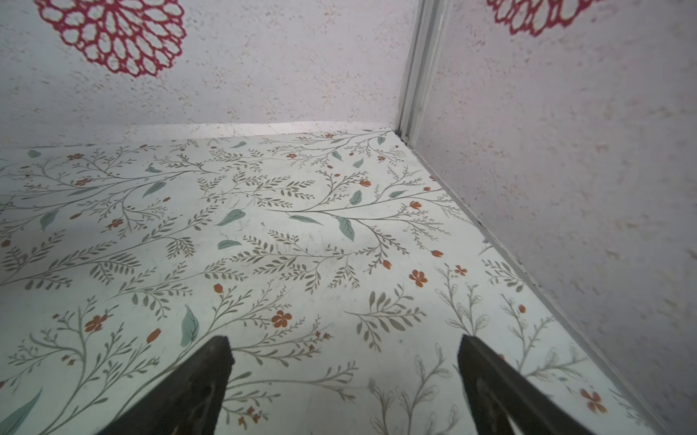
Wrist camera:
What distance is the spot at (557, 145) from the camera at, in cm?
26 cm

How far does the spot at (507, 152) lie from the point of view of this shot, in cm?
32 cm

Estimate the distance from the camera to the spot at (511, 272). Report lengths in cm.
24 cm

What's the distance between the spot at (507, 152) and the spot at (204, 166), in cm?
41 cm

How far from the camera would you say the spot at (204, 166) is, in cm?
35 cm

